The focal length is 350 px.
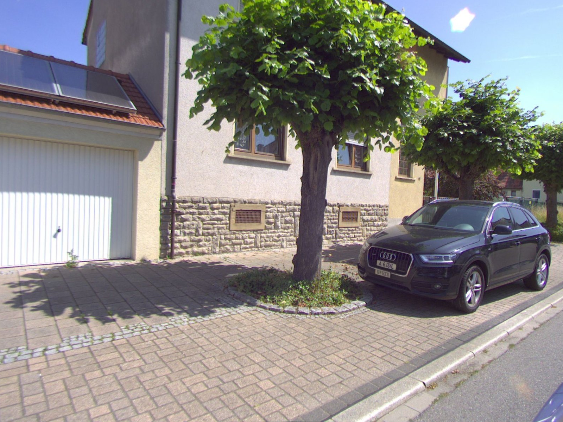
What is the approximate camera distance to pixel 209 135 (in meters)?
7.92

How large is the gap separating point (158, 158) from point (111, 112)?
1169mm

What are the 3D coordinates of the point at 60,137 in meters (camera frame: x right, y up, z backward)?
(-3.82, 1.23, -6.20)

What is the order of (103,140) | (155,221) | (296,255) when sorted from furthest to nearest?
(155,221) → (103,140) → (296,255)

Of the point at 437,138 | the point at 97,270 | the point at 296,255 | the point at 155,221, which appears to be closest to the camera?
the point at 296,255

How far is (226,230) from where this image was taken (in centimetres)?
831

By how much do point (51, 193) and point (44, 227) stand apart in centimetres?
60

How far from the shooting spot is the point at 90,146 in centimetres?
674

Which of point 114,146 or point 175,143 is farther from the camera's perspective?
point 175,143

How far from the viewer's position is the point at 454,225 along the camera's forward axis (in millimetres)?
6692

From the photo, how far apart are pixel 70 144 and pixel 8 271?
2.29 metres

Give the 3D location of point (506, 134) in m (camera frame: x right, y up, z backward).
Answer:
(5.50, 1.81, -8.32)

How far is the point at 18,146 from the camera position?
6.07 metres

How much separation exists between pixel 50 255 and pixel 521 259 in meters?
8.16

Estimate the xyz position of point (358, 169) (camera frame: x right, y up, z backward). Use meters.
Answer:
(2.54, 1.32, -11.38)

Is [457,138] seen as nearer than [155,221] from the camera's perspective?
No

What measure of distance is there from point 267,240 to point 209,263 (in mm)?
2178

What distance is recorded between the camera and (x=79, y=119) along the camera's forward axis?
249 inches

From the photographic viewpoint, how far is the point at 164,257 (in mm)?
7392

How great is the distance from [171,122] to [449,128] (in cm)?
635

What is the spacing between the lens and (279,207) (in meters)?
9.22

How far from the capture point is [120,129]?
677cm

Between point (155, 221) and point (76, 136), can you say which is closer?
point (76, 136)
